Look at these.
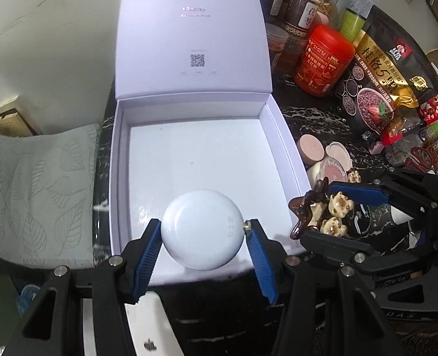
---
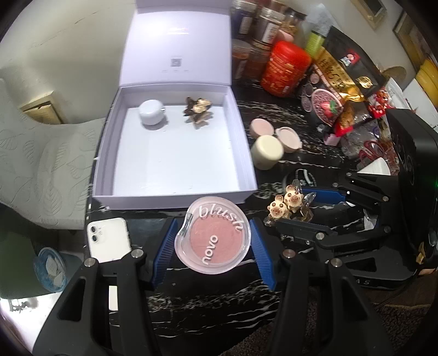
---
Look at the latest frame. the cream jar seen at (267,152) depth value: 0.268 m
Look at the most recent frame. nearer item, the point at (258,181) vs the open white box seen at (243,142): the open white box seen at (243,142)
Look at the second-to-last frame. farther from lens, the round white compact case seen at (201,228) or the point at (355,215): the point at (355,215)
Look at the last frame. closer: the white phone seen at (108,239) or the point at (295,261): the point at (295,261)
